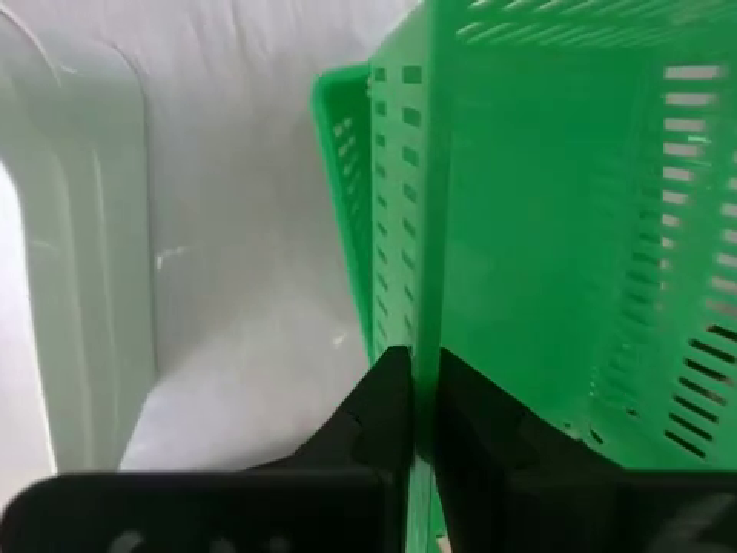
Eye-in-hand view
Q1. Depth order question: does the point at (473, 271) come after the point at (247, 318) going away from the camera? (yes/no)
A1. No

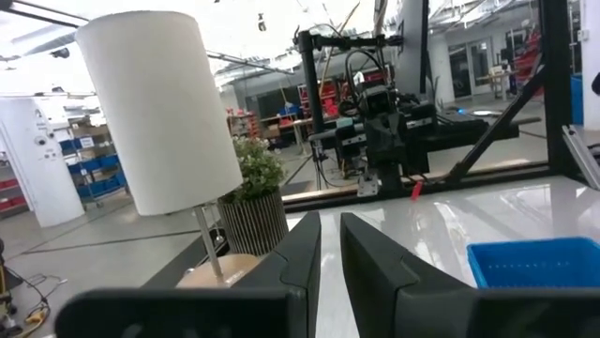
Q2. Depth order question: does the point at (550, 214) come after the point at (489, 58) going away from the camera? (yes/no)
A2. No

